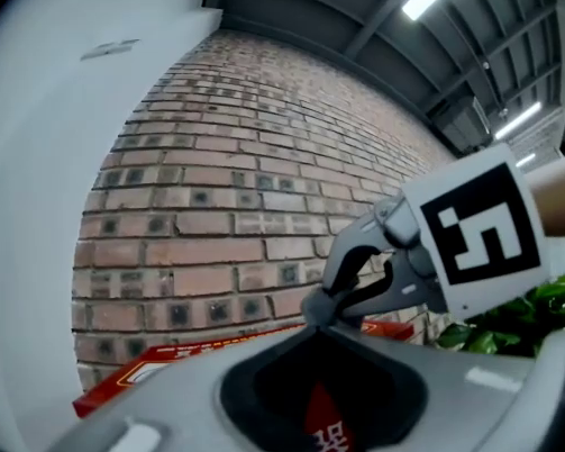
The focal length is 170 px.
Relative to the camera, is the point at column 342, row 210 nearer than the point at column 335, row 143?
Yes.
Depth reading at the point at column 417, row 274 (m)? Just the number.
0.101
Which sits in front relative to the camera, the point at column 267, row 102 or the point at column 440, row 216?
point at column 440, row 216
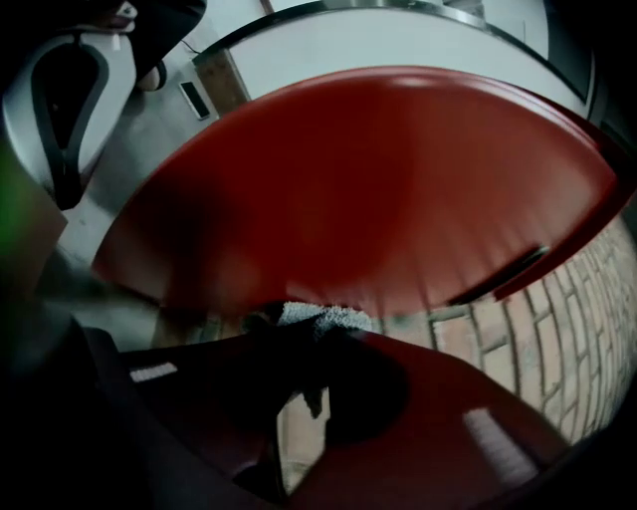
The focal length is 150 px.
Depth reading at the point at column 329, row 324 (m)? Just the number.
0.098
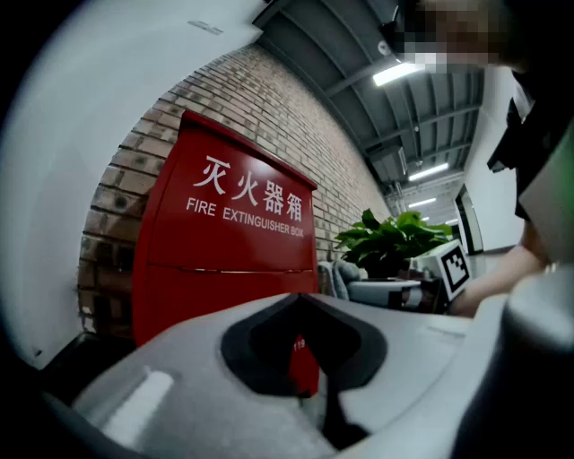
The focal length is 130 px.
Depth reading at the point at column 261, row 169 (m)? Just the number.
0.258
